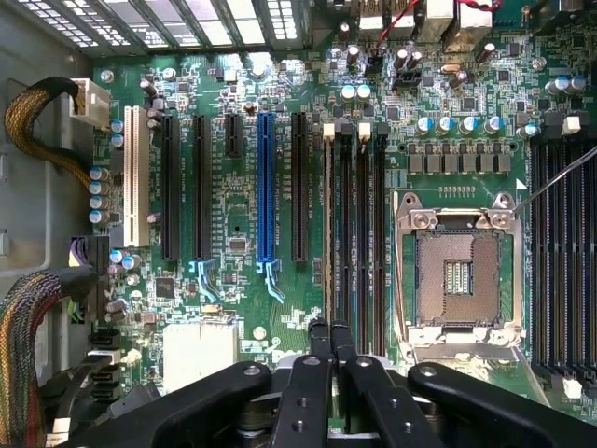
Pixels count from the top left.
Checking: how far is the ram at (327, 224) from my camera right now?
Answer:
The ram at (327, 224) appears at a camera distance of 22.1cm.
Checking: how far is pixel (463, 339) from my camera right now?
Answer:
Pixel (463, 339) appears at a camera distance of 21.7cm.
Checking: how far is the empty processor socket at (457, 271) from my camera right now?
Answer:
The empty processor socket at (457, 271) appears at a camera distance of 22.0cm.
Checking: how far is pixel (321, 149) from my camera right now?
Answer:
Pixel (321, 149) appears at a camera distance of 22.8cm.
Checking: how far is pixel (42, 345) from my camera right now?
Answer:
Pixel (42, 345) appears at a camera distance of 20.8cm.
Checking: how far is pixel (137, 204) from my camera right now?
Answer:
Pixel (137, 204) appears at a camera distance of 22.1cm.
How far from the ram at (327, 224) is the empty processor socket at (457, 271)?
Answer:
A string stretched from the empty processor socket at (457, 271) to the ram at (327, 224) would measure 8.3cm.
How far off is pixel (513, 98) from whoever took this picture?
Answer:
The z-distance from the camera to pixel (513, 98) is 22.0cm.
